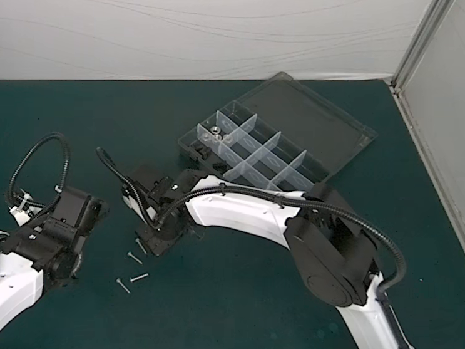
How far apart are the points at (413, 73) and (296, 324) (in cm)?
77.1
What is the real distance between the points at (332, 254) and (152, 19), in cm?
74.4
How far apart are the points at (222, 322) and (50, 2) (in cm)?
78.9
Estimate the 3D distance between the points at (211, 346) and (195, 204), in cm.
31.8
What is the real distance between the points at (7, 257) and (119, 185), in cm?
24.5
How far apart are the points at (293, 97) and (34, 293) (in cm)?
88.1
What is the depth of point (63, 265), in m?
0.607
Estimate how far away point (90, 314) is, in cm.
85.2
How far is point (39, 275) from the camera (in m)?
0.559
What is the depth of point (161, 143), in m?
1.063
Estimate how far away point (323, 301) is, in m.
0.579
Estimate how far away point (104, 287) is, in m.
0.892
